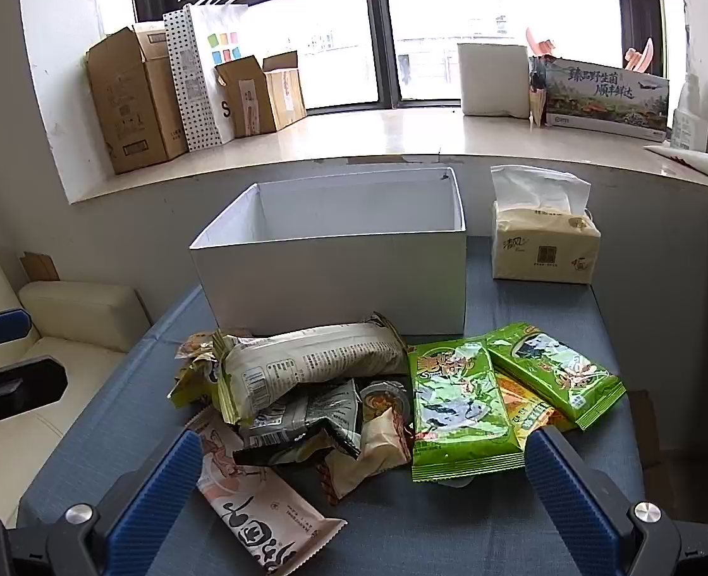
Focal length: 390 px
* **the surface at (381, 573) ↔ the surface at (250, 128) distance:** 0.987 m
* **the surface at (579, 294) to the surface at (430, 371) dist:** 0.256 m
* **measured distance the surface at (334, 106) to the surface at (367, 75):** 0.140 m
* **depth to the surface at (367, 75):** 1.026 m
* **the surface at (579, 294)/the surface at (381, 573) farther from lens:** the surface at (579, 294)
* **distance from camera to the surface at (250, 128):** 0.932 m
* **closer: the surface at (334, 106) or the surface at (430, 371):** the surface at (430, 371)
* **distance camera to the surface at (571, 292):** 0.438 m
